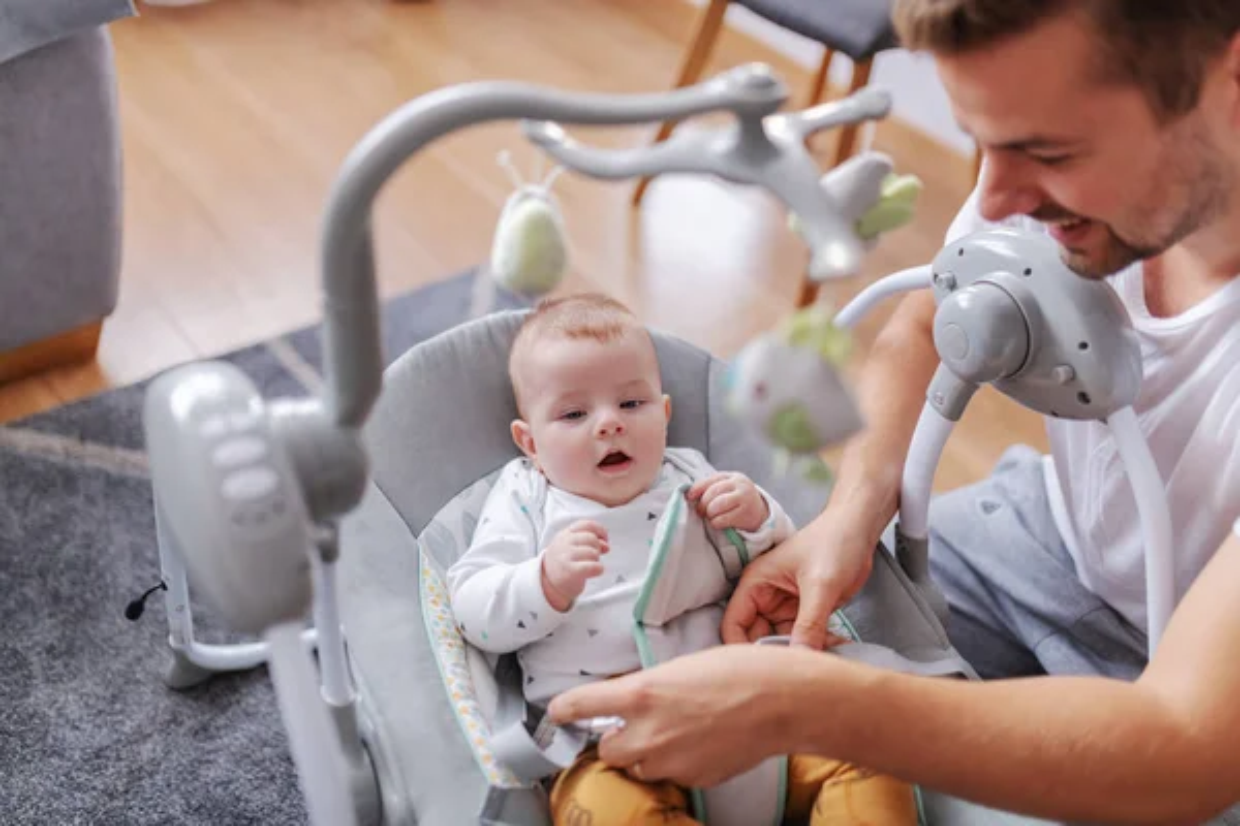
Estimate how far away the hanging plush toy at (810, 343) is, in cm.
68.4
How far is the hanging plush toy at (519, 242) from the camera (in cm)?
95.8
